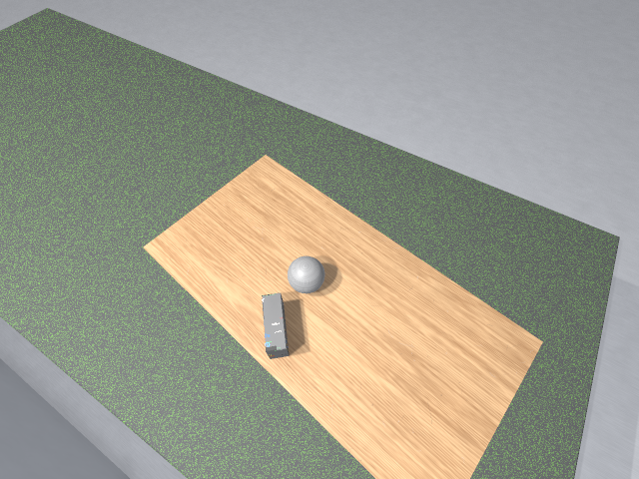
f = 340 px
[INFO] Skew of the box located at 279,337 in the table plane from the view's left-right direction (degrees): 81
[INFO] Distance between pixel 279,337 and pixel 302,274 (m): 0.092
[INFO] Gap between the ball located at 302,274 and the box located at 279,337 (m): 0.021
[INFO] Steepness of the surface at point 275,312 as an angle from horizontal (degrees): 0
